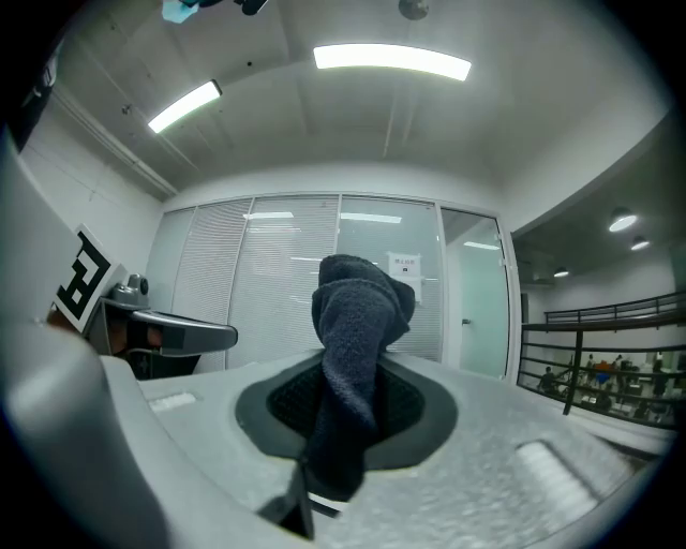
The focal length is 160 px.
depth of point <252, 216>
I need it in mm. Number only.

1779

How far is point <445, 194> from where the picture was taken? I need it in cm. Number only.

173.2

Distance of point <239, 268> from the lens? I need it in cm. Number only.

164.7

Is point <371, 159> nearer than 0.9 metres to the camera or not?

no

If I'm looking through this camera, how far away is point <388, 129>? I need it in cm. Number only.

151.3

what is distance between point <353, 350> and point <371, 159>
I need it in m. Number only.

2.368

